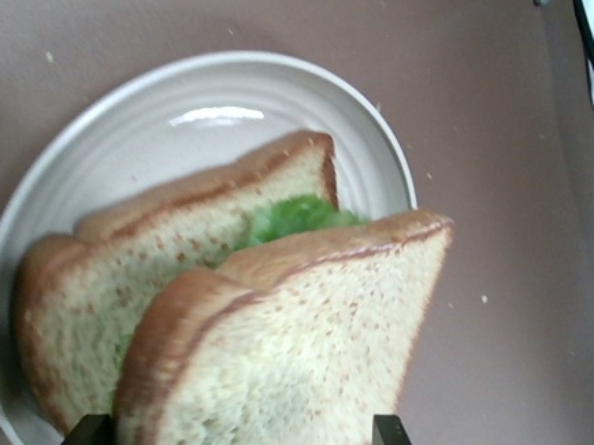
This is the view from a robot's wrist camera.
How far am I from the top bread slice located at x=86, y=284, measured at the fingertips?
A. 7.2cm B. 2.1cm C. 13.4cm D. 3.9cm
A.
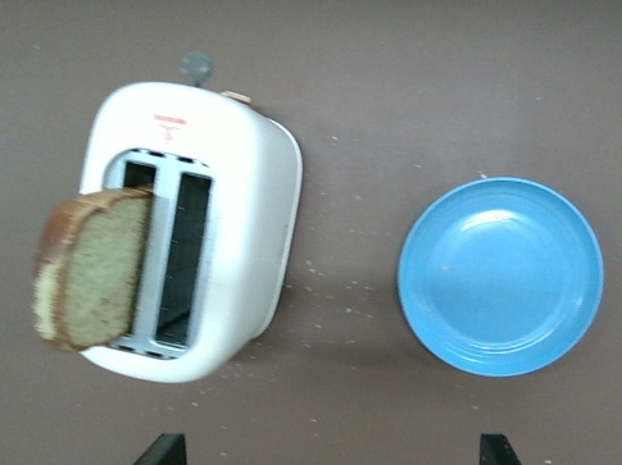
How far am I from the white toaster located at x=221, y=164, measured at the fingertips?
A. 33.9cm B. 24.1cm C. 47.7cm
B.
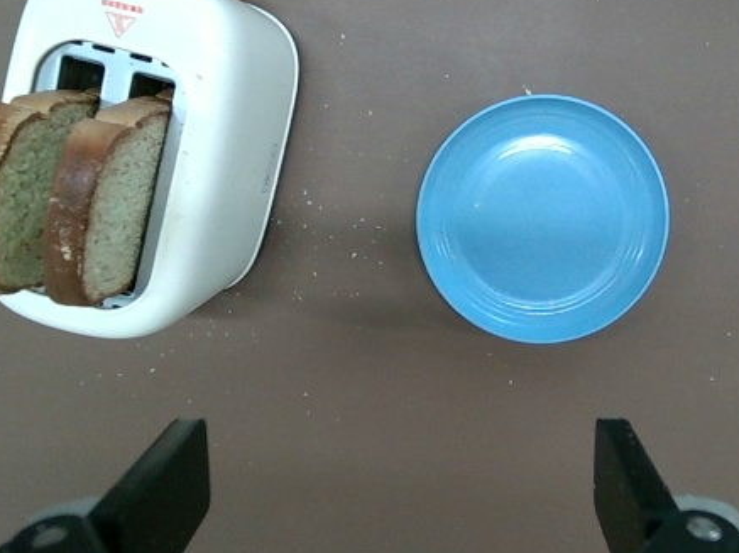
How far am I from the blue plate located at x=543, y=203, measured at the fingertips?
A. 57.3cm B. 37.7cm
B.
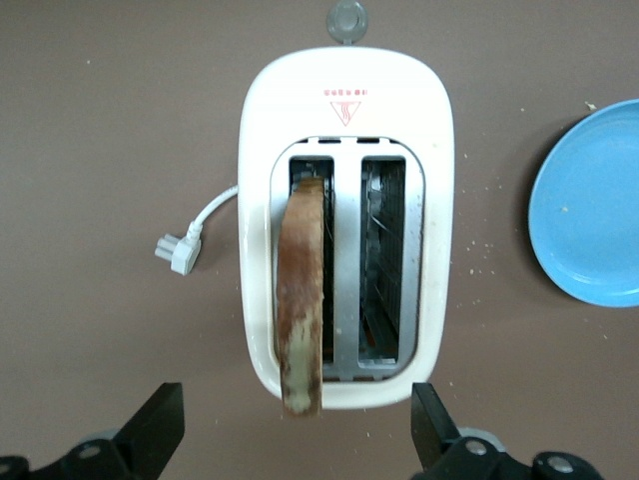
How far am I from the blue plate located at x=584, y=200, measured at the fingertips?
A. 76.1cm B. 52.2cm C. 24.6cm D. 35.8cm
D.
